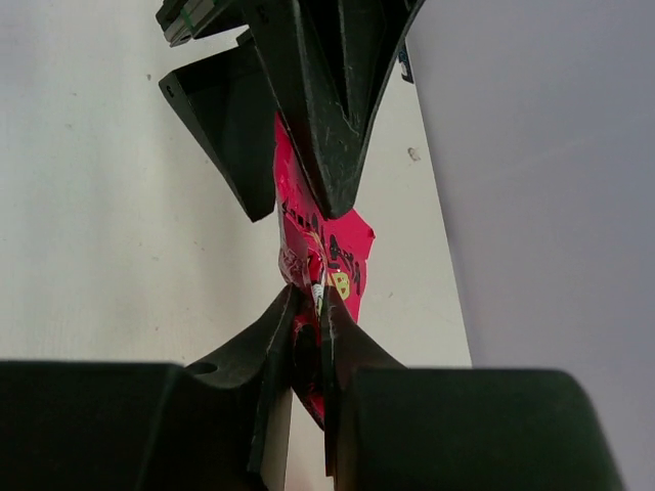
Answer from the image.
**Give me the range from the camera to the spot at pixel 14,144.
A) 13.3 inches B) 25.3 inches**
A)

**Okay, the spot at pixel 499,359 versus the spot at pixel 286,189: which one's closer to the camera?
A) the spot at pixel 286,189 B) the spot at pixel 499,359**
A)

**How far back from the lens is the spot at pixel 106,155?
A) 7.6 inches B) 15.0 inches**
B)

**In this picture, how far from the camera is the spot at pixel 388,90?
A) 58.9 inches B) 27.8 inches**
B)

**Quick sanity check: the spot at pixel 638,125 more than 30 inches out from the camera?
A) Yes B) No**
B)

